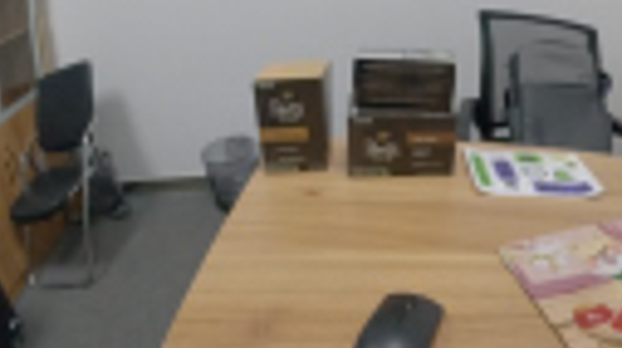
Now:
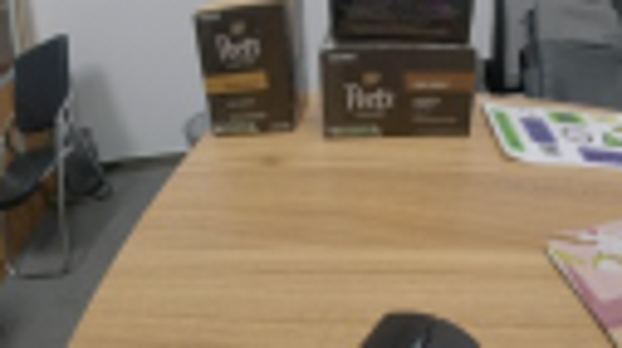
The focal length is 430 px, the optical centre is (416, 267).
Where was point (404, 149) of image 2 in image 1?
[406, 186]
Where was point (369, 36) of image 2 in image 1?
[382, 105]
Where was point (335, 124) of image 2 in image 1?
[356, 166]
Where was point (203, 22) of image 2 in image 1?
[260, 88]
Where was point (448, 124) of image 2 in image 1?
[436, 167]
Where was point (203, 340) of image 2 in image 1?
[282, 305]
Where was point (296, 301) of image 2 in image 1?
[341, 282]
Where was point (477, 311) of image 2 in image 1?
[452, 288]
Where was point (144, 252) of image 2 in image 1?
[229, 253]
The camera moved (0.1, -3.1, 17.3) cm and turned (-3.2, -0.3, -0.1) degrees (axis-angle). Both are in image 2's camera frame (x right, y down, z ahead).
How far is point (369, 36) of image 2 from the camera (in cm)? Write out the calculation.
In image 1: (382, 105)
Lens distortion: too large to triangulate
Depth by eye ≈ 35.6 cm
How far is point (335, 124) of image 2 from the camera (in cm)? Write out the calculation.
In image 1: (356, 166)
Lens distortion: too large to triangulate
Depth by eye ≈ 40.1 cm
